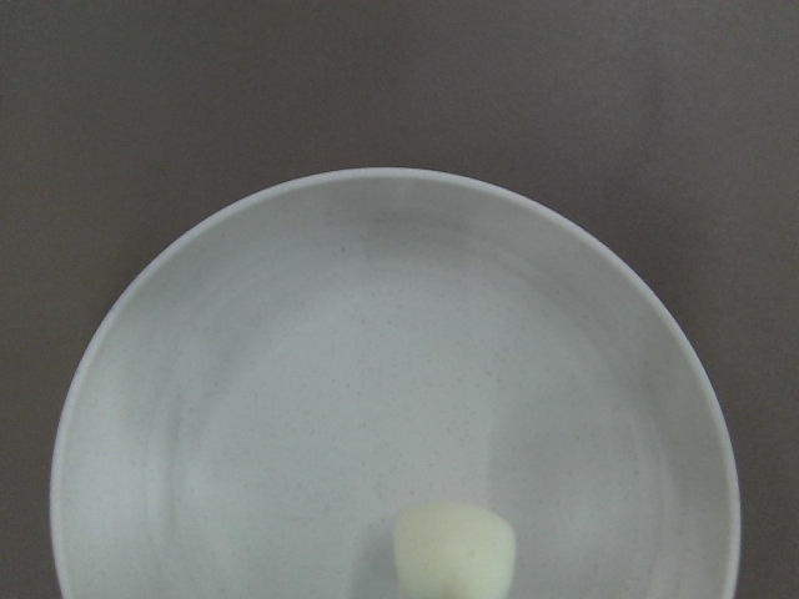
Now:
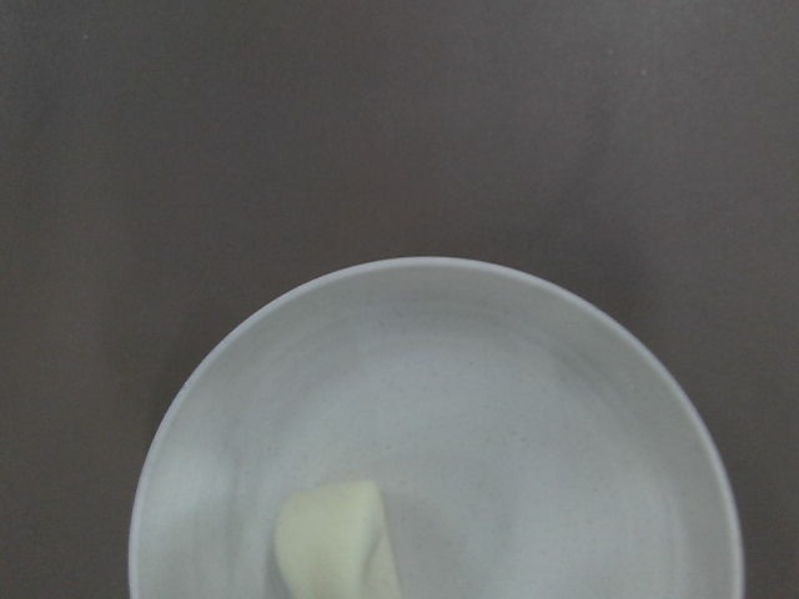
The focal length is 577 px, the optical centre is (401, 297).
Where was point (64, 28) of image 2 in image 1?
out of view
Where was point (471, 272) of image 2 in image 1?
[444, 186]
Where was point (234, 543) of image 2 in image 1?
[175, 487]
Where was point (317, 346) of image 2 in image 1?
[270, 271]
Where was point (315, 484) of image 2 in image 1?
[266, 425]
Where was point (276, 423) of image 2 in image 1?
[223, 357]
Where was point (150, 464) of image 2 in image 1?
[74, 395]
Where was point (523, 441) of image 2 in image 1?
[498, 382]
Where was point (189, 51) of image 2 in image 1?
out of view
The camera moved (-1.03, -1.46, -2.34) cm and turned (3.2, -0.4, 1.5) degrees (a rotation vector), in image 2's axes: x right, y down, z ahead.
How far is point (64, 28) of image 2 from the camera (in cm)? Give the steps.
Same point in image 1: out of view, so can't triangulate
Estimated depth ≈ 23.9 cm
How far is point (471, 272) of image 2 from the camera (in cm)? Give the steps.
Same point in image 1: (444, 186)
Lens distortion: small
With the camera's turn undone = (444, 186) rotated by (-3.2, 0.4, -1.5) degrees = (445, 218)
Shift in y = 218 − 272 = -54 px
Pixels from centre = 218 − 297 = -79 px
Depth = (focal length × move down − pixels from centre × move ahead) ÷ shift = (577 × (-1.46) − (-79) × (-2.34)) ÷ (-54) = (-842.42 − 184.86) ÷ (-54) = -1027.28 ÷ (-54) = 19.0 cm
